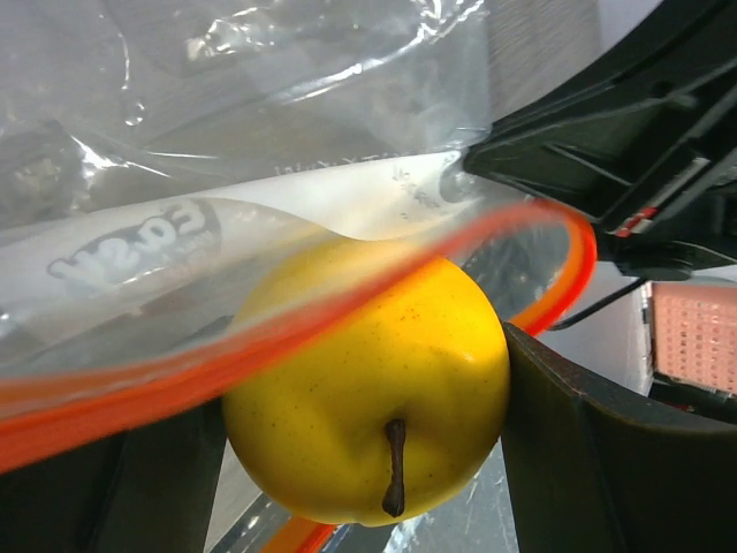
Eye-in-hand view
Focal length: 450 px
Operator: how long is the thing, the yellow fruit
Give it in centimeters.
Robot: 6.6
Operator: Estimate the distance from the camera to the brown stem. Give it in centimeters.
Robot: 9.3
